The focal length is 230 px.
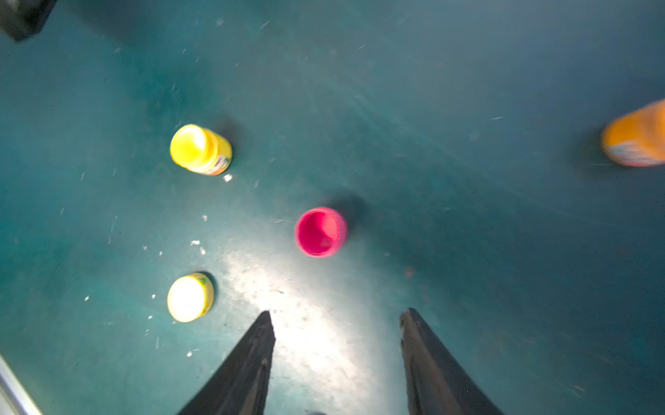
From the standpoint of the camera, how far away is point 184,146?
0.594 feet

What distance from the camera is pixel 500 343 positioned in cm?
15.9

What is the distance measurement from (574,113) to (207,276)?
0.308 m

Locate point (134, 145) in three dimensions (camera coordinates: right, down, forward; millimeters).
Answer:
(-193, -44, 226)

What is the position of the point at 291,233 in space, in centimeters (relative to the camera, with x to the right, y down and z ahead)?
(-3.4, 3.0, 19.1)

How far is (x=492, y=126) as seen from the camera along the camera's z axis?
176 millimetres

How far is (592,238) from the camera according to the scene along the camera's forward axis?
158 millimetres

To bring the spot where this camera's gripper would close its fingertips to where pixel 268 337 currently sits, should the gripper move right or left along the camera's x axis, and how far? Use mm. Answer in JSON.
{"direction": "left", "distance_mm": 26}

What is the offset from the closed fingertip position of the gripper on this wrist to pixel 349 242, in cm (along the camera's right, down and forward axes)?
(1.2, -1.6, 8.8)

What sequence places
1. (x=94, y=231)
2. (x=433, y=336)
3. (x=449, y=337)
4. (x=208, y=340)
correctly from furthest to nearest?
(x=94, y=231), (x=208, y=340), (x=449, y=337), (x=433, y=336)

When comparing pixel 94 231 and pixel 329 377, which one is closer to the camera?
pixel 329 377

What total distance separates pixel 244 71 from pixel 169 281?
0.619 feet

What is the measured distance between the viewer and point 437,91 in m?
0.185

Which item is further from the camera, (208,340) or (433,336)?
(208,340)

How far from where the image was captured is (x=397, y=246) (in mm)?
177

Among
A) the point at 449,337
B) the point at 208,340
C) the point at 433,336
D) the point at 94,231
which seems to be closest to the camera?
the point at 433,336

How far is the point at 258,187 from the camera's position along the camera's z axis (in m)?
0.200

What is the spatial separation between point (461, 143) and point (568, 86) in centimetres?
8.4

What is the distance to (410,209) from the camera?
0.178m

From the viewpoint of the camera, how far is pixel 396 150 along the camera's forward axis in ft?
0.608

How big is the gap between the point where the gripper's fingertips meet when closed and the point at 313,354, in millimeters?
105

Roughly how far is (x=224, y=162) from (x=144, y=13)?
0.623 feet

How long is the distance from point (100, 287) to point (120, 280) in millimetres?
21

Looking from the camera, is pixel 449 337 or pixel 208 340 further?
pixel 208 340

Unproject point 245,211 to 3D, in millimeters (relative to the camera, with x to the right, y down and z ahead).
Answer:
(-76, 13, 200)

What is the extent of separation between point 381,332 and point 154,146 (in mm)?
253

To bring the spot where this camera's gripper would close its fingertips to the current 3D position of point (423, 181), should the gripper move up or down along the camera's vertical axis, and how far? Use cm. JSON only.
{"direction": "up", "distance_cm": 6.0}
